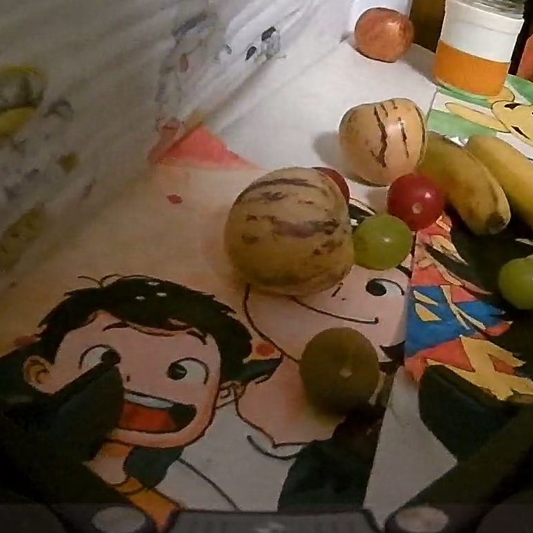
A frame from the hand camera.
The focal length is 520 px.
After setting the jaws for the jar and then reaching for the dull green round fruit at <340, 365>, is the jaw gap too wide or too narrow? too wide
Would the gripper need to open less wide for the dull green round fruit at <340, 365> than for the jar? yes
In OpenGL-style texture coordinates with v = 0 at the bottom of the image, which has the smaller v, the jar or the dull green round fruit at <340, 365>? the dull green round fruit
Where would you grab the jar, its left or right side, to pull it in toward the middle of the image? left
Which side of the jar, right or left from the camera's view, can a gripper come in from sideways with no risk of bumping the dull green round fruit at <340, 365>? right
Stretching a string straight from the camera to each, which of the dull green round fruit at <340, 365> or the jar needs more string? the jar
